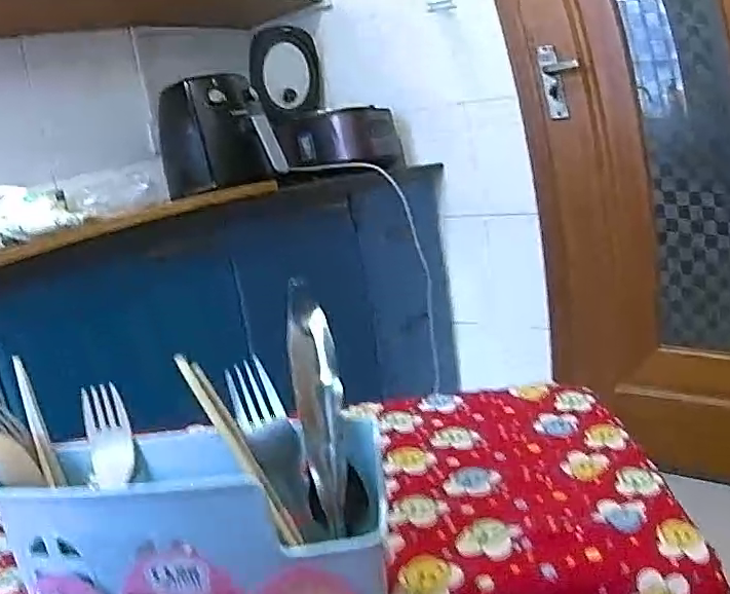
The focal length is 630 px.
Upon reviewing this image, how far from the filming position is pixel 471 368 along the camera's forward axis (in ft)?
5.846

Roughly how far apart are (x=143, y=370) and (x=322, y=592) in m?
0.764

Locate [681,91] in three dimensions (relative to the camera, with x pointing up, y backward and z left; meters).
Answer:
(0.498, -1.261, -0.736)

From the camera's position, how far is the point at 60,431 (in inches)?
32.07

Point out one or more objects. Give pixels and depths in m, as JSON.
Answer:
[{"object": "red tablecloth", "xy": [559, 566], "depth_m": 0.317}, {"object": "blue caddy", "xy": [199, 556], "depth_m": 0.247}]

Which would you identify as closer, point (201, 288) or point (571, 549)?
point (571, 549)

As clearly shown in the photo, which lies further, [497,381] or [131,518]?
[497,381]

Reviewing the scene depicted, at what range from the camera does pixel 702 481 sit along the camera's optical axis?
4.599 feet

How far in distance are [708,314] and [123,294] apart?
4.157 feet

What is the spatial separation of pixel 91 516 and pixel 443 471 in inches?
10.47

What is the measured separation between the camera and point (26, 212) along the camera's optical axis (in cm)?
86.7

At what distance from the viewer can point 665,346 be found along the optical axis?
1.426 meters

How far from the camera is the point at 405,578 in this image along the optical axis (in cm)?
32.4

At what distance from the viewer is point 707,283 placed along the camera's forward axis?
4.383 feet

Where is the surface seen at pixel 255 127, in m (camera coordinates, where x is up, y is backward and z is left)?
(0.373, -1.332, 0.219)

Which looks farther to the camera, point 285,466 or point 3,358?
point 3,358

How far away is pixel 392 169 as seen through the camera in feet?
5.402

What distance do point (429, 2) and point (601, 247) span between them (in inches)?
29.29
